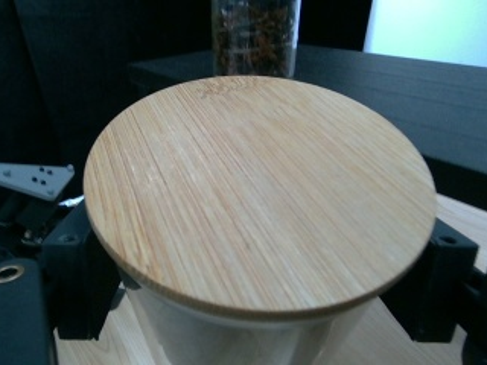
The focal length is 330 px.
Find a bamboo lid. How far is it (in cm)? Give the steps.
Location: (259, 192)
Endpoints: (85, 197), (434, 197)
Size in the image = 434 - 85 = 349 px
Real size ≈ 7.1 cm
Depth = focal length * real size / size in the image = 330 * 7.1 / 349 = 6.7 cm
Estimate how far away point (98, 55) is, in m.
1.140
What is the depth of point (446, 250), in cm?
6.7
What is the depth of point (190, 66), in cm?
30.4
